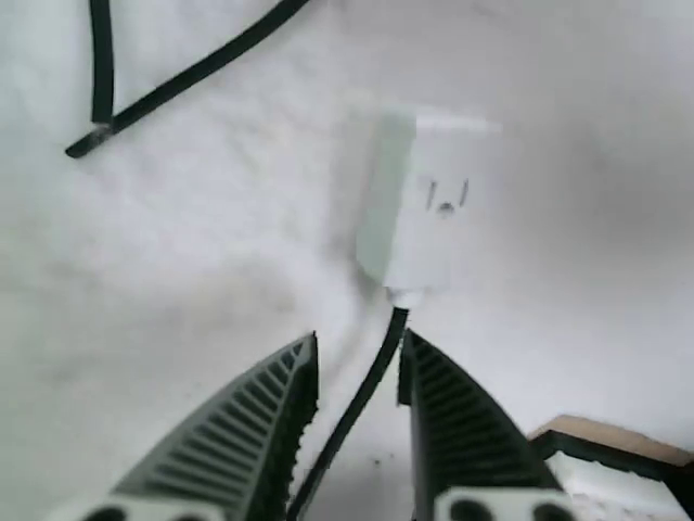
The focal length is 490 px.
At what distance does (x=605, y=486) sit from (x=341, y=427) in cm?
9.6

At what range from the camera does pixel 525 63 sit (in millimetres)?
139

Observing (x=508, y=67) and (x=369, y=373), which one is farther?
(x=369, y=373)

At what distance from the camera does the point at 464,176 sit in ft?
0.495

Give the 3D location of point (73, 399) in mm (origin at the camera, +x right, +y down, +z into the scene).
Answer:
(-104, 52, 186)

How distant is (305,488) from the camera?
19.1cm

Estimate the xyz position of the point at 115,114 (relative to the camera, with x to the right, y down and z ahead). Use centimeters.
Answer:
(-6.9, -4.4, 14.7)

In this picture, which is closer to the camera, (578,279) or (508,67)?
(508,67)

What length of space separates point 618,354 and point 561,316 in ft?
0.086

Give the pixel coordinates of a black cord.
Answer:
(364, 397)

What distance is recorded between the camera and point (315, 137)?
148mm

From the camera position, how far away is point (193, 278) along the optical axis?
16.7 cm

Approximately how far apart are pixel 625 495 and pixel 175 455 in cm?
16.3

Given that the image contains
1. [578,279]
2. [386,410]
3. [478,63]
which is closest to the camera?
[478,63]

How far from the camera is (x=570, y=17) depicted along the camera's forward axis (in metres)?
0.135

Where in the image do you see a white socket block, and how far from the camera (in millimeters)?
(427, 206), 154 millimeters

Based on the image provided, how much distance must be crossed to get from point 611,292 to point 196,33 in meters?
0.152

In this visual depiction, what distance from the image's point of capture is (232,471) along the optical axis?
8.3 cm

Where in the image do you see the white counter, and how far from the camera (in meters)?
[163, 281], 0.167 meters

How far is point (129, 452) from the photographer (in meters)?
0.194
